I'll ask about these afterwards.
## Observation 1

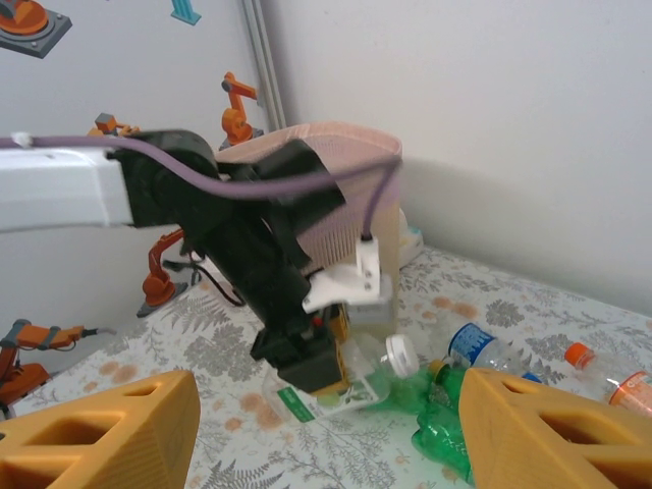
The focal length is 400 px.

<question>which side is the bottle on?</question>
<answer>Right</answer>
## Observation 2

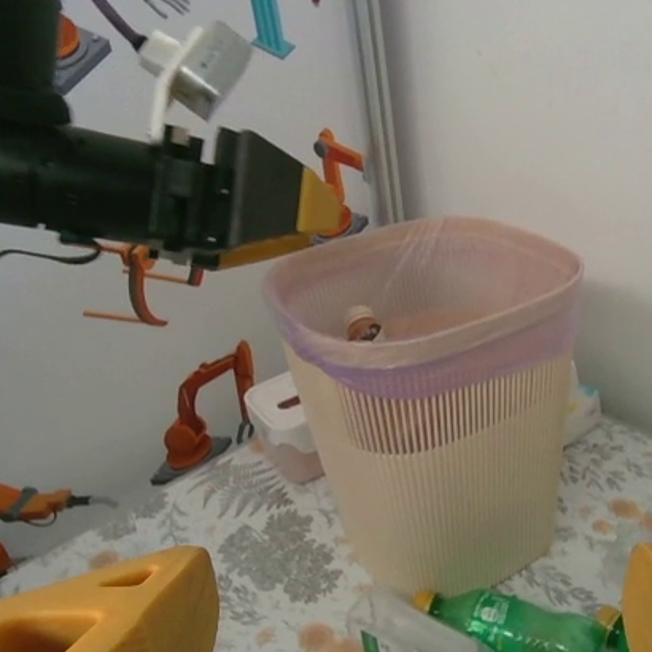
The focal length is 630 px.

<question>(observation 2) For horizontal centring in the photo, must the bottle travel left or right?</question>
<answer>Left</answer>
